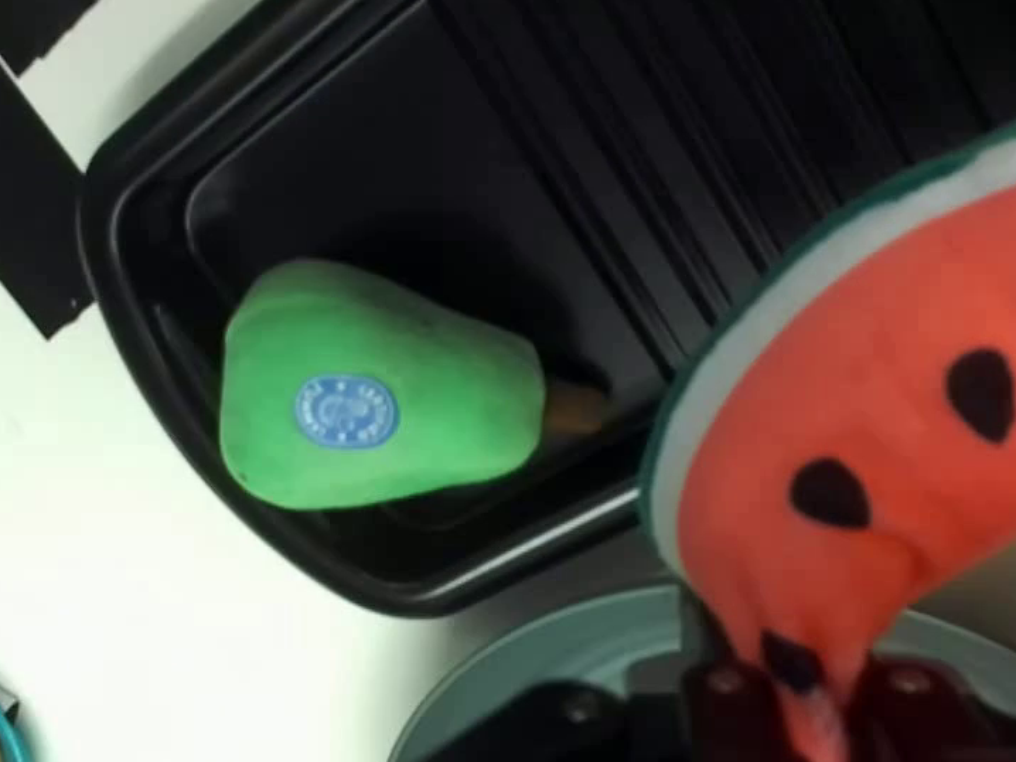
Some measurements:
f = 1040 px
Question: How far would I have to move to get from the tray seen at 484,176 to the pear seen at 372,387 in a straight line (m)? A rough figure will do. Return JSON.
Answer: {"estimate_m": 0.07}

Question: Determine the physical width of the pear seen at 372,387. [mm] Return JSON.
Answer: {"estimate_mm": 48}

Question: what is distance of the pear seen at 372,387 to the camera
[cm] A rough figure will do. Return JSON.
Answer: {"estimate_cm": 23}

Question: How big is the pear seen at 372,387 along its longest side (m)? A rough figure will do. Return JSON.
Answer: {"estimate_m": 0.09}

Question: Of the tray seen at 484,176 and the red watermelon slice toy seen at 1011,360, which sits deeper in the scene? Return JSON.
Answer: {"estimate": "tray"}

